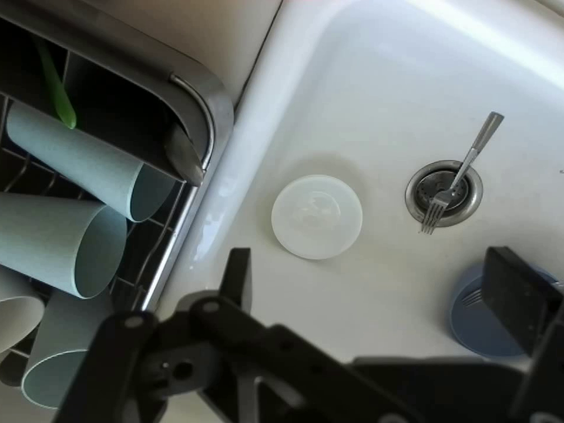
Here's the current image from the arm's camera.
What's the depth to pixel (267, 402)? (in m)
0.102
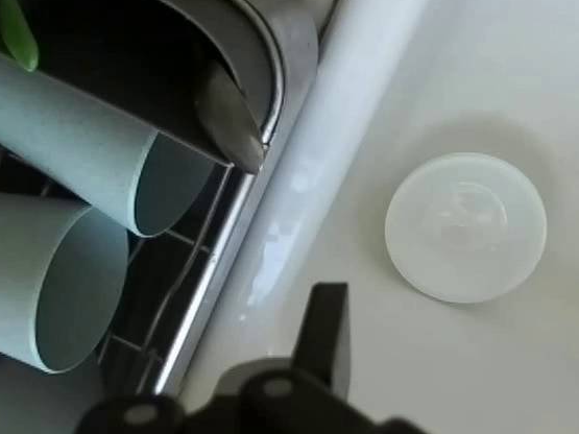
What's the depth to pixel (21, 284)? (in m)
0.386
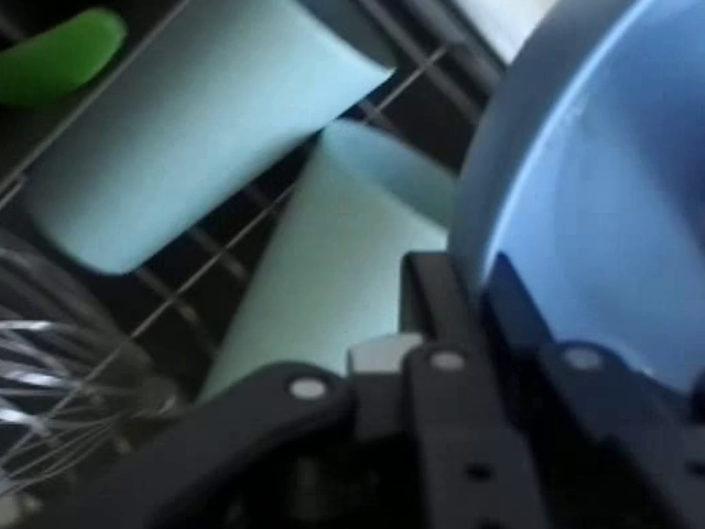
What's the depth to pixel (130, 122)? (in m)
0.340
